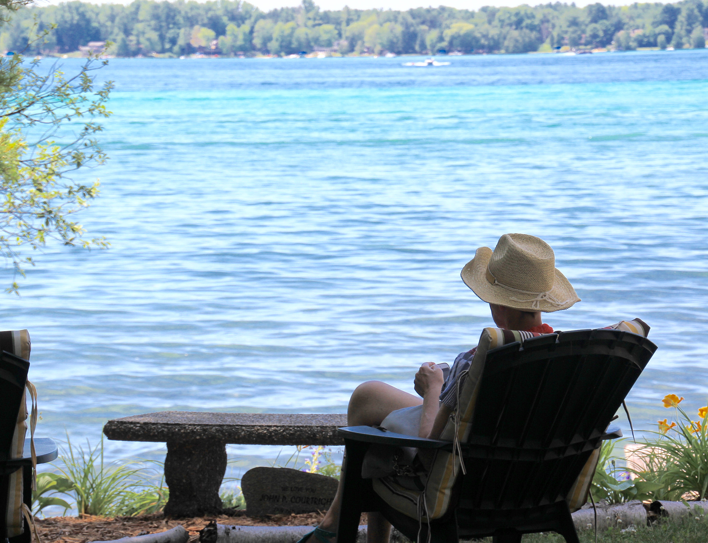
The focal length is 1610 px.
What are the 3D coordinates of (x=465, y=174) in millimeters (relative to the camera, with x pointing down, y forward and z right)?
(-2646, 43875, 3047)

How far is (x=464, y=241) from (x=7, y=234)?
7.32 metres

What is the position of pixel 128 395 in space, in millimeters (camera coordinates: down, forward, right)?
(966, 12500, -1754)

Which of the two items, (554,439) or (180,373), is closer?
(554,439)

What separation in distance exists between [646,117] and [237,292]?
62.9m

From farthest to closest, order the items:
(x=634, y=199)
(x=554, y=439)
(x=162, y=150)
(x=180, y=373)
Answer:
(x=162, y=150), (x=634, y=199), (x=180, y=373), (x=554, y=439)

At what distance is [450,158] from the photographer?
5325 centimetres

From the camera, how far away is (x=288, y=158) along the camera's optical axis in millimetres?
55281

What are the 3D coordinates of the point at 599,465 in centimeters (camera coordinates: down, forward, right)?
(90, 750, 115)

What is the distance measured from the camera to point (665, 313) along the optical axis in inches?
636

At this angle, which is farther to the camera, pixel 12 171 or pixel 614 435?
pixel 12 171

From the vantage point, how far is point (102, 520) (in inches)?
275

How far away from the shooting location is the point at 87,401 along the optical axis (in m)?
12.2

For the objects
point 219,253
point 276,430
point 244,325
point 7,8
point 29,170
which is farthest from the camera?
point 219,253

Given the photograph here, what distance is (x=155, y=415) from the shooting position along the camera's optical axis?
6758 millimetres

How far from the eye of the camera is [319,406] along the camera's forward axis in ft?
38.7

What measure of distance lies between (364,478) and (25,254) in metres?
20.6

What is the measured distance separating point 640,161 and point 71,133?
1501 inches

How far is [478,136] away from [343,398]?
188ft

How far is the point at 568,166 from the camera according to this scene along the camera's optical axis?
46.0 m

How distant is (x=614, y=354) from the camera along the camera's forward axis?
454cm

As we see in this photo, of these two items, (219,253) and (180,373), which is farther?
(219,253)

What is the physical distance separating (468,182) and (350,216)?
10.3m
